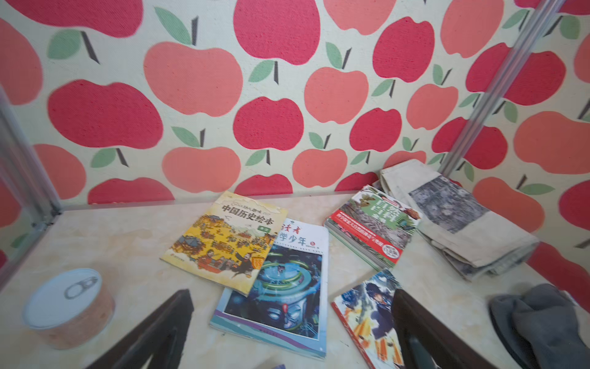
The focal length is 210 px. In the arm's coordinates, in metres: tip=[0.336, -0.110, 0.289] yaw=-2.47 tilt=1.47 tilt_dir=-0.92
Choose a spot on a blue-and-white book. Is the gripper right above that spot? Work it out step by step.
Blue-and-white book: at (280, 288)
Spot straight below the gripper: below the image
Offset right in the image ≈ 0.024 m
Offset up in the image ≈ 0.170 m
Image right, in the arm's axes = (cos(yaw), sin(yaw)) = (cos(-2.47), sin(-2.47)) = (-0.783, -0.622)
Image up, in the arm's axes = (-sin(yaw), cos(yaw)) = (0.622, -0.783)
Move = offset right · image right + offset up · image up = 0.024 · (-0.783, -0.622) + 0.170 · (0.622, -0.783) = (0.087, -0.148) m
Target = tip + move = (0.336, -0.110) + (0.087, -0.148) = (0.423, -0.258) m
Distance to move = √(0.087² + (-0.148)²) = 0.172 m
Lined up (within 0.02 m)? 0.172 ≥ 0.02, so no
